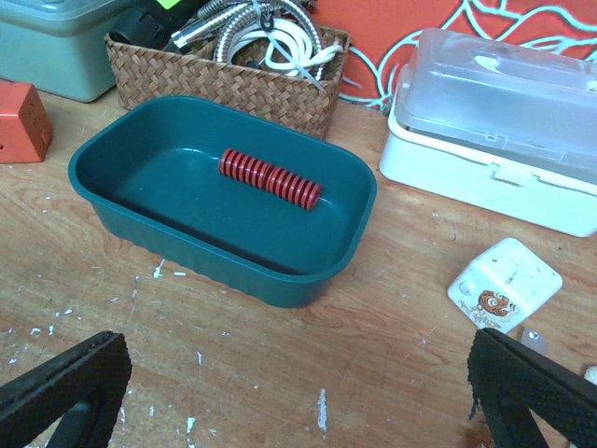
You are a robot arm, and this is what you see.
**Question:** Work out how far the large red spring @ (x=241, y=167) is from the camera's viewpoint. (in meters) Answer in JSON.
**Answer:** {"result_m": 0.371}

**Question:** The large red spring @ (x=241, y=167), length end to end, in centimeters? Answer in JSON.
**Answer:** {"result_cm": 10.8}

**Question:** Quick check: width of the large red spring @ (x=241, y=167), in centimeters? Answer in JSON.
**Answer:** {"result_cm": 2.6}

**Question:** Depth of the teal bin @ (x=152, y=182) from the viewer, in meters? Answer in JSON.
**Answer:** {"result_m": 0.370}

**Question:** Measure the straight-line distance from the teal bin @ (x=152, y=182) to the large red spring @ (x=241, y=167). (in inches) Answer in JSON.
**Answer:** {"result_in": 3.6}

